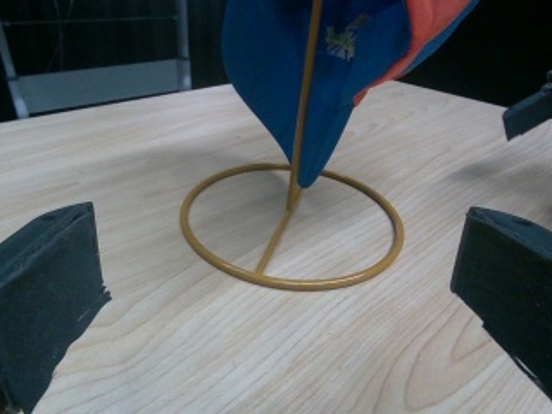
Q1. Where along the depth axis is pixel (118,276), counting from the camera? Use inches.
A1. It's about 8.4 inches away.

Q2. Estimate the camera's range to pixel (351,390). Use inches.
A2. 6.5 inches or so.

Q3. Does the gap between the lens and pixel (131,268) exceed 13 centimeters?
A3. Yes.

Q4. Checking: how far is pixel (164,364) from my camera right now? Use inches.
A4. Estimated at 6.6 inches.

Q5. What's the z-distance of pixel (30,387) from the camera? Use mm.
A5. Its depth is about 63 millimeters.

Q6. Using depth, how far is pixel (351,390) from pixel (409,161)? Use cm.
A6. The distance is about 27.1 centimeters.

